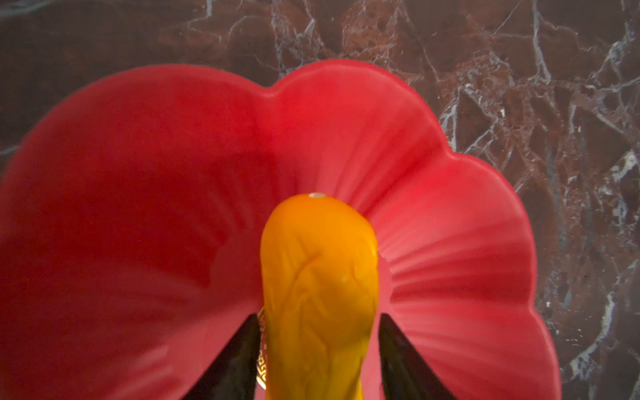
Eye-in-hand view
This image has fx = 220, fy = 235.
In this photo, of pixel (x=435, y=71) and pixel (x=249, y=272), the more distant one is pixel (x=435, y=71).
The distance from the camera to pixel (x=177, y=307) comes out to 11.1 centimeters.
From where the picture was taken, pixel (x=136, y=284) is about 9.6 centimeters away.
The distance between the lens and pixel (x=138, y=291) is 9.8 centimeters.
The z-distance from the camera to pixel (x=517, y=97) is 19.6 centimeters.
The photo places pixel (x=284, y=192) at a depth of 12.0 centimeters.
